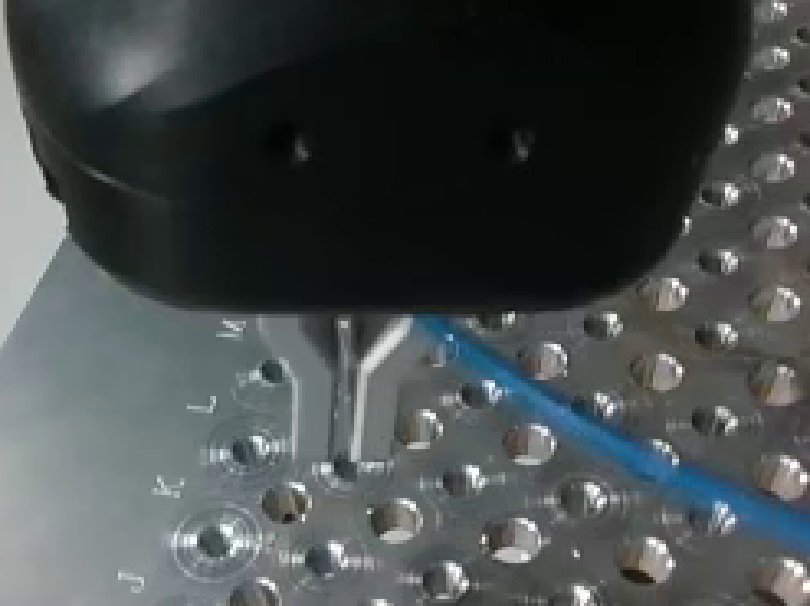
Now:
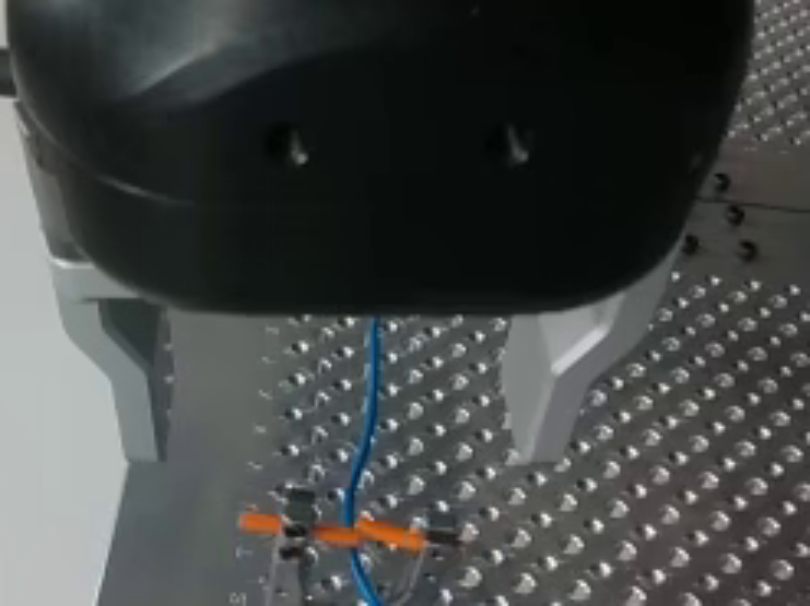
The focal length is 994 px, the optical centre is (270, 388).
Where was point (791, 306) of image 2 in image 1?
out of view
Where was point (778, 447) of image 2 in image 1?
out of view
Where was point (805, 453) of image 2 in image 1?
out of view
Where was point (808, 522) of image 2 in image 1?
out of view
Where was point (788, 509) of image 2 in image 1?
out of view
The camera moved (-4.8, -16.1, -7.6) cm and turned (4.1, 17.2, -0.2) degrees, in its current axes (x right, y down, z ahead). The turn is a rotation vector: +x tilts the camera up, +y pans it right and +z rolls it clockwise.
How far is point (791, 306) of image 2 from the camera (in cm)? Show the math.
In image 1: out of view, so can't triangulate
Depth by eye ≈ 48.7 cm
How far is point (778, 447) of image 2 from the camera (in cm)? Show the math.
In image 1: out of view, so can't triangulate
Depth by eye ≈ 42.3 cm
